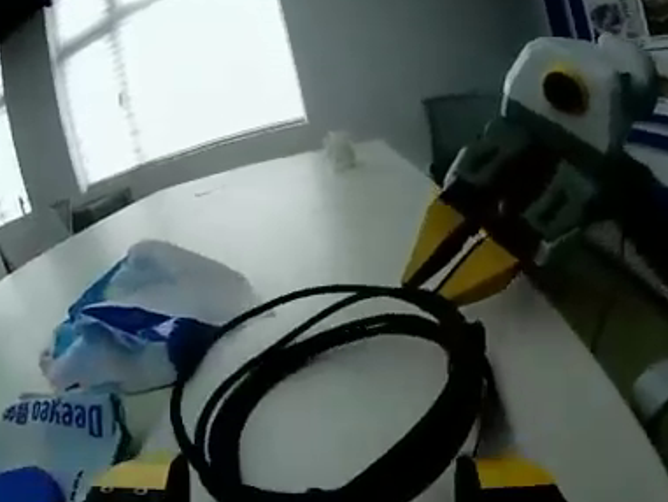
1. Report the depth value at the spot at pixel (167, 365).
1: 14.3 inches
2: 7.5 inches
2
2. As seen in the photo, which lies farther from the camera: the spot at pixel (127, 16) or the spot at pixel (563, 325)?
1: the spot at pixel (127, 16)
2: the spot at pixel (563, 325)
1
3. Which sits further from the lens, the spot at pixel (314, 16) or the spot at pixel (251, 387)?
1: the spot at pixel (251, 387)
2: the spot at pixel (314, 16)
2
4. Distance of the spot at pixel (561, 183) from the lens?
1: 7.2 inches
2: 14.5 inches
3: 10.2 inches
1
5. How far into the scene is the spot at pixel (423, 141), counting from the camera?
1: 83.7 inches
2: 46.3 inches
1
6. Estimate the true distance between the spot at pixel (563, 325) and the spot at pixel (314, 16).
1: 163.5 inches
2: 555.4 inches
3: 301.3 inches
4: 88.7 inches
4
